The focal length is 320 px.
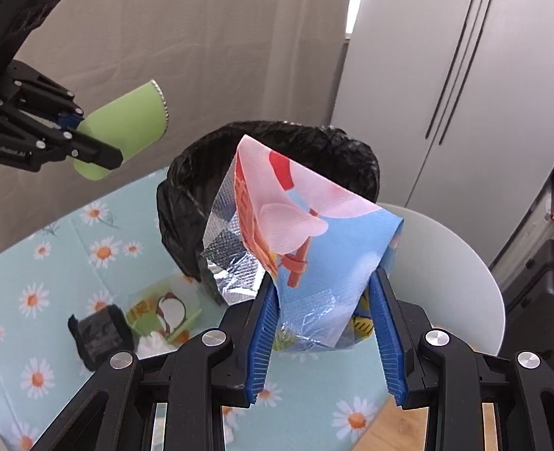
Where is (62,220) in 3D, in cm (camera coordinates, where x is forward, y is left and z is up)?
(50.5, 41.4, 0.1)

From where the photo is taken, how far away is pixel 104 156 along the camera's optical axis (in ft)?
0.673

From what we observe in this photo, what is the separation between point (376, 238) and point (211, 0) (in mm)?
838

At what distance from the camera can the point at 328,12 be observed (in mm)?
996

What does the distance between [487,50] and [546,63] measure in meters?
0.231

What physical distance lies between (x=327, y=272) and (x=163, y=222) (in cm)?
27.0

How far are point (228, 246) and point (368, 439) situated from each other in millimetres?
307

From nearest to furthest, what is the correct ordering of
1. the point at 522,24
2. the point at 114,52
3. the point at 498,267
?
1. the point at 114,52
2. the point at 522,24
3. the point at 498,267

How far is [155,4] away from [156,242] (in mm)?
554

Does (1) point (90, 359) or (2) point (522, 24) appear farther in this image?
(2) point (522, 24)

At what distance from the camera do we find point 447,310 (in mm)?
455

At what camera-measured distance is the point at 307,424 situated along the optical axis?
0.320 meters

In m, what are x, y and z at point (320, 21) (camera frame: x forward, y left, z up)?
(1.000, -0.142, 0.762)

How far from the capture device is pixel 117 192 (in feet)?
1.891

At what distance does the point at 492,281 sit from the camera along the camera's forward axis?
416mm

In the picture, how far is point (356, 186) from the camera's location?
0.399 metres

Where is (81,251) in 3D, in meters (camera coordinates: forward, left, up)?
(0.464, 0.335, -0.050)

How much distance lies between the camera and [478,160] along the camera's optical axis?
1047 millimetres

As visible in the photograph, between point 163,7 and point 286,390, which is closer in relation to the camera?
point 286,390

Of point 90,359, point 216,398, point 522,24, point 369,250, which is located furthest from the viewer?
point 522,24

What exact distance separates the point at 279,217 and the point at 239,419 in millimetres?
302

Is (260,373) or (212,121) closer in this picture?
(260,373)

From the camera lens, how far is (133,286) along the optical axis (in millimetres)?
435
